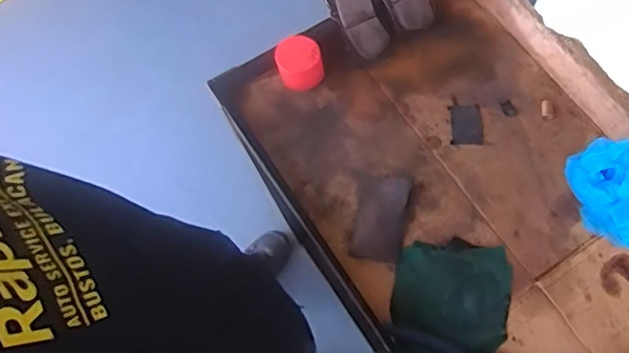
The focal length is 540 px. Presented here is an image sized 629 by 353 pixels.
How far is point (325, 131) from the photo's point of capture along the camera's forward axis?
799 mm

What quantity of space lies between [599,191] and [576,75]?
0.177 m

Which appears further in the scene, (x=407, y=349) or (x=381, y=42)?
(x=381, y=42)

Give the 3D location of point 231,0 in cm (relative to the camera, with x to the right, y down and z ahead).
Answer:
(-29.0, -63.5, 200.6)

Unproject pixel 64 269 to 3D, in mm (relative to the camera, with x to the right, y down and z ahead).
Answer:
(-113, 42, 271)

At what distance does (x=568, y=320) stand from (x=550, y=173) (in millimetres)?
197

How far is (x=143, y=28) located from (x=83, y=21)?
0.604 feet

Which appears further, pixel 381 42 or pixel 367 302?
pixel 381 42

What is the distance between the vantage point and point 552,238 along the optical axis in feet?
2.263

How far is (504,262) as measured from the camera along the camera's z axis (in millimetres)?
683

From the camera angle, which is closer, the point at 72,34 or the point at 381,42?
the point at 381,42

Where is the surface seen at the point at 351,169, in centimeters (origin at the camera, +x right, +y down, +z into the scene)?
(5.5, -1.0, 76.8)

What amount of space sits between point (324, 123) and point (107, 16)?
1448mm

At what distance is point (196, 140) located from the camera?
1.833m

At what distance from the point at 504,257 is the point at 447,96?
9.98 inches

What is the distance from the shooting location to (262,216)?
1670mm

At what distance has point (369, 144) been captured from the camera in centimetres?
78.2

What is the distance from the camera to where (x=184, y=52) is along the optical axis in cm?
194.1

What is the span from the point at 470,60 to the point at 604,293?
388 millimetres

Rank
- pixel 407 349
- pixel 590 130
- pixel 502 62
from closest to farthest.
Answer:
1. pixel 407 349
2. pixel 590 130
3. pixel 502 62

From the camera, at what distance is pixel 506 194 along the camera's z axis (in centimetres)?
72.2

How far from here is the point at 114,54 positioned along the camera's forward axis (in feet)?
6.313

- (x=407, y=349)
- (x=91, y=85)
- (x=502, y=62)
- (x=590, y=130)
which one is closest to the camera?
(x=407, y=349)
